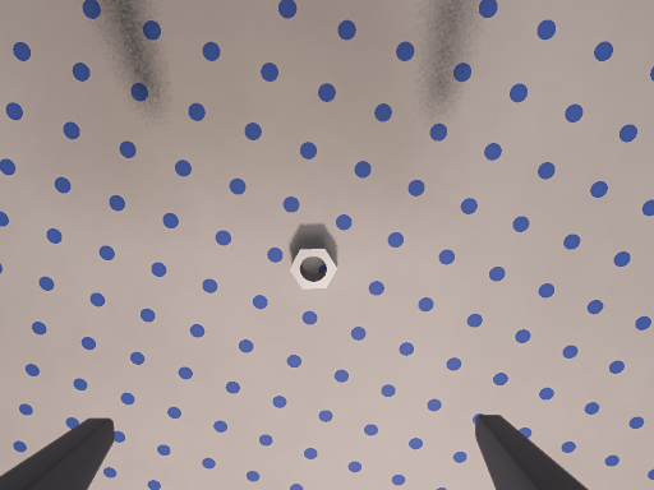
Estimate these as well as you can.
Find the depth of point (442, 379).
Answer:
Looks like 22.0cm.
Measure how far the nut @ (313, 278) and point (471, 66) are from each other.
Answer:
It's about 11.6cm.
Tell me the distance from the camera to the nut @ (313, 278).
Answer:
20.1cm, roughly.
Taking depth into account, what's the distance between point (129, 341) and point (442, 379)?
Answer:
Just about 16.3cm.
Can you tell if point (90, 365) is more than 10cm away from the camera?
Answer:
Yep.
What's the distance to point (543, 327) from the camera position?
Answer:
Point (543, 327) sits about 21.1cm away.
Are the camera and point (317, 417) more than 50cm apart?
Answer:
Nope.
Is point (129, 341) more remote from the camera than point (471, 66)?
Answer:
Yep.
